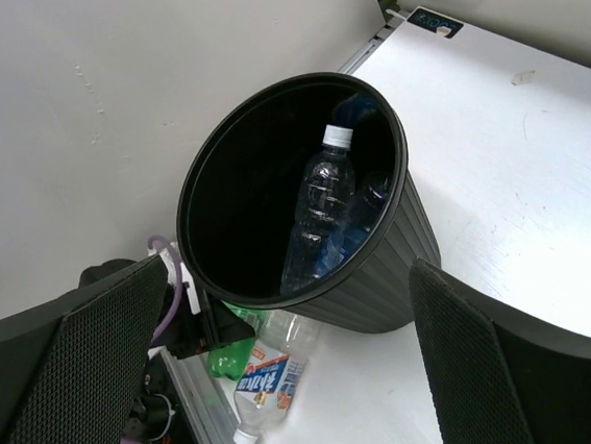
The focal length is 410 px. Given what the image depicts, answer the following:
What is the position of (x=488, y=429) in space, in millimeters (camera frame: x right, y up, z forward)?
(41, -44, 85)

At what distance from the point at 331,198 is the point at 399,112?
12.06 inches

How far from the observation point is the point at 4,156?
23.56 inches

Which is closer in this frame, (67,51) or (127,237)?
(67,51)

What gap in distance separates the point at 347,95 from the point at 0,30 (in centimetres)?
45.1

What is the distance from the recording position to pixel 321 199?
1.464 ft

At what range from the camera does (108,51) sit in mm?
593

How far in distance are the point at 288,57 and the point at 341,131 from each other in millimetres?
401

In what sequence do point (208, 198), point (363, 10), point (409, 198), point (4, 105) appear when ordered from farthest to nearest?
point (363, 10) > point (4, 105) > point (208, 198) > point (409, 198)

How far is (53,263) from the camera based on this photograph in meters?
0.753

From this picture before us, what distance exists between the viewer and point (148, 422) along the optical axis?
0.593 meters

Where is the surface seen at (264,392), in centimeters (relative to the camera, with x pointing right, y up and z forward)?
(-4.0, -22.1, 53.0)

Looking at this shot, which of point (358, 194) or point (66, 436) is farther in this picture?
point (358, 194)

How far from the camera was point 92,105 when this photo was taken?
0.626m

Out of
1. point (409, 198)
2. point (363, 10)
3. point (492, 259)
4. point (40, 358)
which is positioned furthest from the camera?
point (363, 10)

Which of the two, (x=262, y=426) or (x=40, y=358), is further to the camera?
(x=262, y=426)

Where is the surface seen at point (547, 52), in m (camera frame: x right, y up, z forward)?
(0.377, 0.253, 0.593)

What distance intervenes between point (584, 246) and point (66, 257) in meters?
0.818

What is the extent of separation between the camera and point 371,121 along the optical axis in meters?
0.402

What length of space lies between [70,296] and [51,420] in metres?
0.031

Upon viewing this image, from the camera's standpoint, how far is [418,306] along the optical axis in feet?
0.446

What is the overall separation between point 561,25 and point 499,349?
631 mm

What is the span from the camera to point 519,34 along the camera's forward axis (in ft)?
2.008
